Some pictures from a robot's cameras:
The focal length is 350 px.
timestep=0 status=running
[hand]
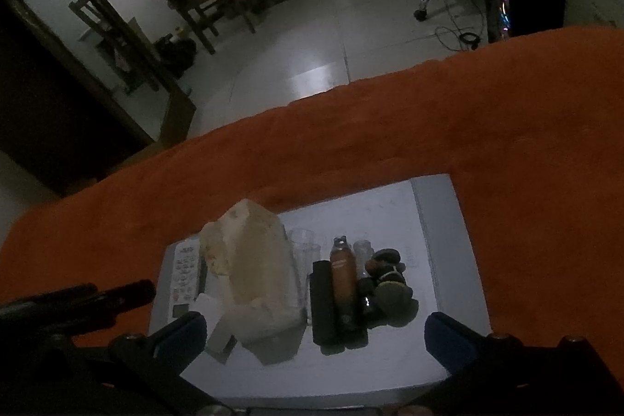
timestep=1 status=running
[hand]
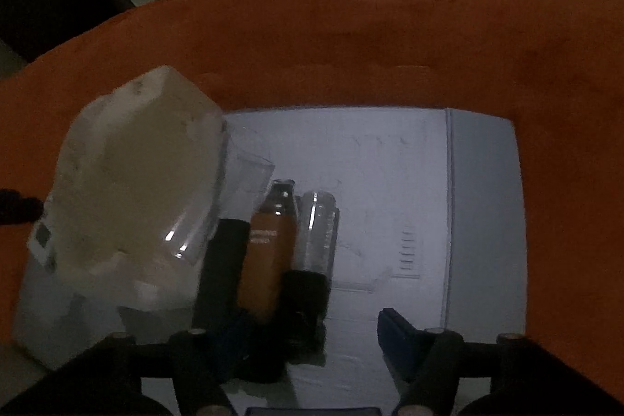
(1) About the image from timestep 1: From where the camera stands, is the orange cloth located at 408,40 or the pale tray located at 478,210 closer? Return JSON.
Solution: {"value": "pale tray"}
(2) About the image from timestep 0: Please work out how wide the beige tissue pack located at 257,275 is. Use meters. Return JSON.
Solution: {"value_m": 0.088}
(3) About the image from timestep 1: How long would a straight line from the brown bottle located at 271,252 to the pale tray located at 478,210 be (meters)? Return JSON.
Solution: {"value_m": 0.117}
